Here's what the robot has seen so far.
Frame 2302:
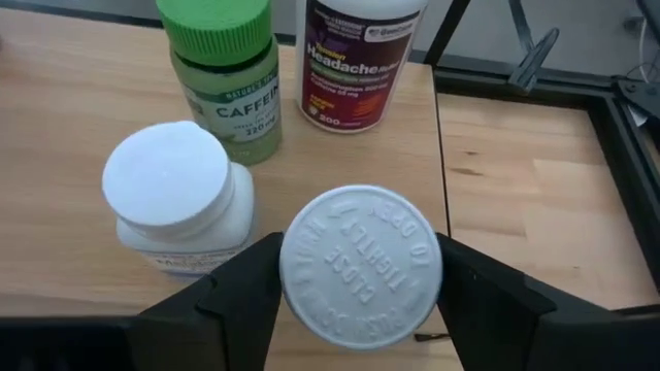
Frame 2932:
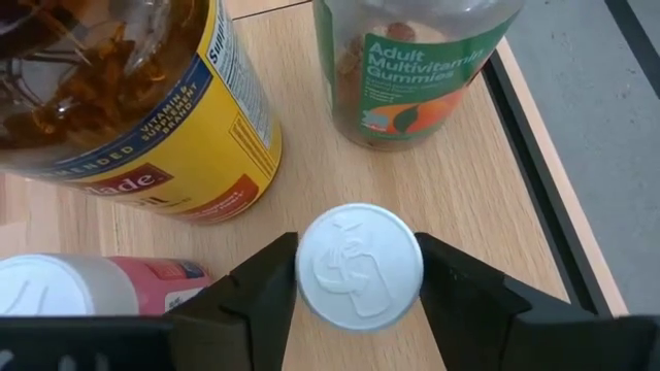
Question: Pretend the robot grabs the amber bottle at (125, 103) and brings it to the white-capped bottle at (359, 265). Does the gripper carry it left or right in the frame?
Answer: right

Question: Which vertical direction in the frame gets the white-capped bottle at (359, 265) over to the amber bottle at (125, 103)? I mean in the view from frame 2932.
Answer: up

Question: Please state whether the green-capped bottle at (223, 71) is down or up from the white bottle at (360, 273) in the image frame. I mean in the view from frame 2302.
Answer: up

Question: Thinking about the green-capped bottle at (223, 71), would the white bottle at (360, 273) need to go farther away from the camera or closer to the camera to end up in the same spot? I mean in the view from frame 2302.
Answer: farther

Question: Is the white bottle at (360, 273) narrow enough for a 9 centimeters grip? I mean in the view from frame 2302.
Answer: yes

